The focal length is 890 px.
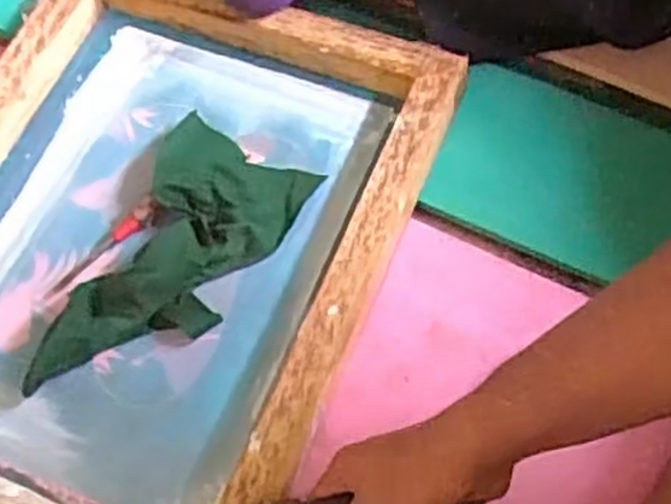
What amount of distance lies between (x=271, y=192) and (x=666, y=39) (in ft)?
1.078

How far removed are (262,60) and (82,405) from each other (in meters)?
0.318

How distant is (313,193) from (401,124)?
0.087 meters

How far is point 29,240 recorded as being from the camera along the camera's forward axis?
0.710 meters

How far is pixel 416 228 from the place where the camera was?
686 mm

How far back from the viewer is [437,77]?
2.291ft

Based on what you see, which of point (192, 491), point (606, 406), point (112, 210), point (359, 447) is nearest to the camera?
point (606, 406)

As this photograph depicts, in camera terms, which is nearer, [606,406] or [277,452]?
[606,406]

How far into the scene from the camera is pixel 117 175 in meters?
0.730

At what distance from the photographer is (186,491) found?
0.613 m

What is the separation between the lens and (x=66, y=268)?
27.41 inches

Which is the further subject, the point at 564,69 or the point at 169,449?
the point at 564,69

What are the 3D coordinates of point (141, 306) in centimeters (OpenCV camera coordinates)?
(-14.3, 4.0, 66.0)

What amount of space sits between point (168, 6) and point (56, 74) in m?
0.110

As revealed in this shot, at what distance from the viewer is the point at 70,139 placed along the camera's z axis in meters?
0.749

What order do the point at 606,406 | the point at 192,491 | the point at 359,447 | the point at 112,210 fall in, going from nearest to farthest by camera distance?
1. the point at 606,406
2. the point at 359,447
3. the point at 192,491
4. the point at 112,210

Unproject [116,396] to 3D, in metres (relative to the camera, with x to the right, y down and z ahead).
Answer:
(-0.158, 0.104, 0.648)

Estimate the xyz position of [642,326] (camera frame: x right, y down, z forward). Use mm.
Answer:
(155, 38, 444)

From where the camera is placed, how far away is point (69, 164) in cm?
74.0

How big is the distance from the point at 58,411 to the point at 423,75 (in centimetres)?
37.5

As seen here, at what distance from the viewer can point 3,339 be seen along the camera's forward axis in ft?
2.216

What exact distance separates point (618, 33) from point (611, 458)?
13.41 inches
